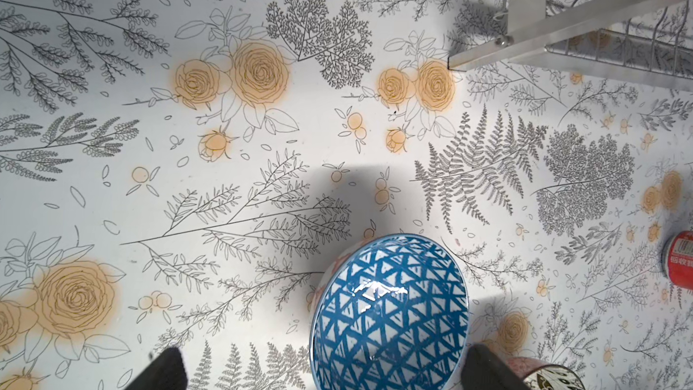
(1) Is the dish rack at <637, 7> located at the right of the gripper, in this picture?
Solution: yes
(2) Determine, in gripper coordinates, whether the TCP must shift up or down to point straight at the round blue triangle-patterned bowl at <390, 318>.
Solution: down
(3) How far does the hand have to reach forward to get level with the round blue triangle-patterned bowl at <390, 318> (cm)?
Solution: 12.3
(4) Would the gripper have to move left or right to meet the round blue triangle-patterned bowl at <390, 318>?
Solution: right
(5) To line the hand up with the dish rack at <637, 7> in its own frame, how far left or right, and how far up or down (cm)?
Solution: 15.7 to the right, 8.2 up
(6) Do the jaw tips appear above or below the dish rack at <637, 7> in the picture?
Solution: below
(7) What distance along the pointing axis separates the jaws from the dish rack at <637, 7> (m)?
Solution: 0.120
